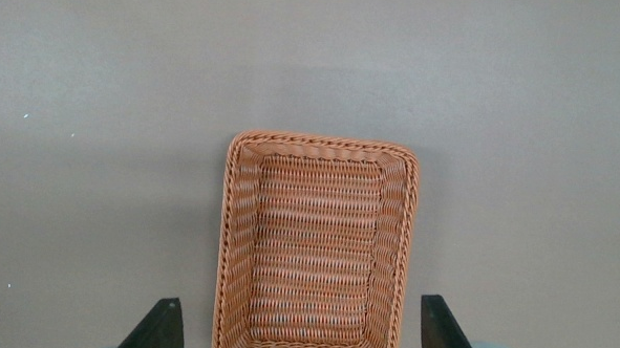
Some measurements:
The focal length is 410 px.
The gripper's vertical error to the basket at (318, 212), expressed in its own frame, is 0.07 m down.
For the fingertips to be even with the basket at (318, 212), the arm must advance 0.40 m.
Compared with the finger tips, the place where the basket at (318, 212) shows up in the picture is higher.
